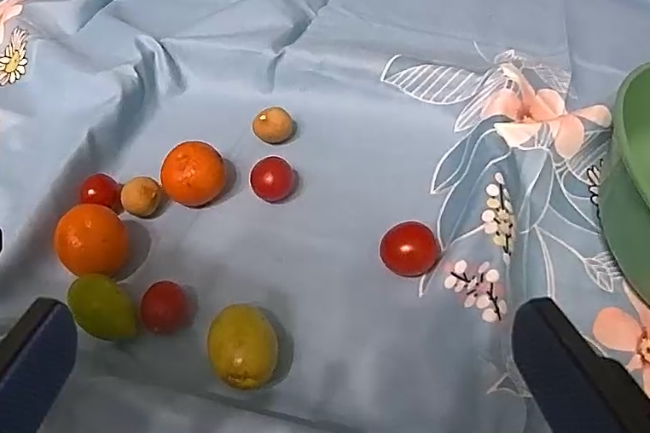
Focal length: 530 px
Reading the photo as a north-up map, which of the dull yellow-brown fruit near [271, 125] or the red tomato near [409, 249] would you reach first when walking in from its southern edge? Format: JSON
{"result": "the red tomato"}
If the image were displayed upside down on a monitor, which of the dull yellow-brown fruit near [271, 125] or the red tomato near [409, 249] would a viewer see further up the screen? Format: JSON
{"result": "the red tomato"}
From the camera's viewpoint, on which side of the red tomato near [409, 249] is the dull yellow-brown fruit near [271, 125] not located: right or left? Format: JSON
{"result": "right"}
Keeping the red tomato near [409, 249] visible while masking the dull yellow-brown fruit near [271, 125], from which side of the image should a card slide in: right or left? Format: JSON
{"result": "left"}
